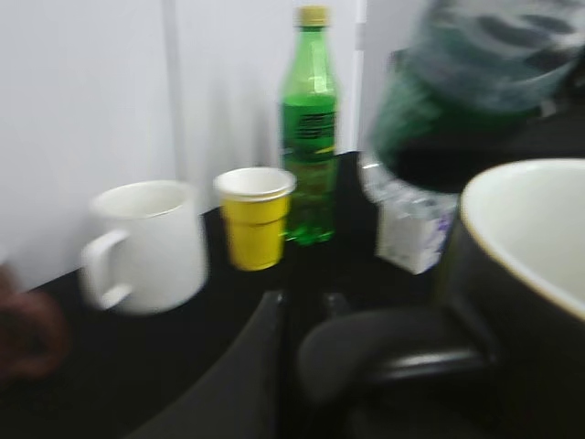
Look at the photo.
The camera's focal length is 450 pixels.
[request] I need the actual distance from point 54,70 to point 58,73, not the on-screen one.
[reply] 0.4 centimeters.
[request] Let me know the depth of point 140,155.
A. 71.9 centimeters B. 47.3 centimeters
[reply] B.
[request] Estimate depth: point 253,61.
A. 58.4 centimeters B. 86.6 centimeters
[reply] A.
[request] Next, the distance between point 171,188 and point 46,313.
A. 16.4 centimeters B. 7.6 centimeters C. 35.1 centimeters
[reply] A.
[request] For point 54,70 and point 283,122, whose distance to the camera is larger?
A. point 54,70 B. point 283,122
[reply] B.
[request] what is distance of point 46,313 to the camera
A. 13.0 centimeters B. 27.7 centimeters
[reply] B.
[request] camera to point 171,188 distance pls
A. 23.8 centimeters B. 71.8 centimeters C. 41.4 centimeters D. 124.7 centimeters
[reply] C.
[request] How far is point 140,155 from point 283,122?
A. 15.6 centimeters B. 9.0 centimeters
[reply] A.
